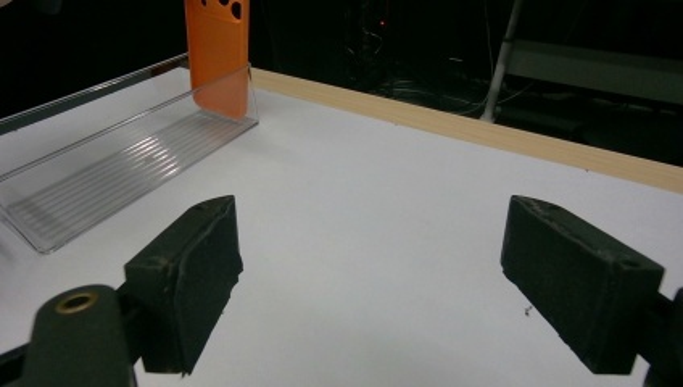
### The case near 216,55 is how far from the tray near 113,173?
About 17.0 centimetres.

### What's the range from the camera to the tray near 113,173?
35.6 centimetres.

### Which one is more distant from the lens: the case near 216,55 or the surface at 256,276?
I'd go with the case near 216,55.

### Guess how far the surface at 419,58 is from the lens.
The surface at 419,58 sits about 182.1 centimetres away.

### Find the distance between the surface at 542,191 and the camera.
About 31.7 centimetres.

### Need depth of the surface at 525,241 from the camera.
About 8.7 centimetres from the camera.

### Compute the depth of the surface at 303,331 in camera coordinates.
Close to 22.2 centimetres.

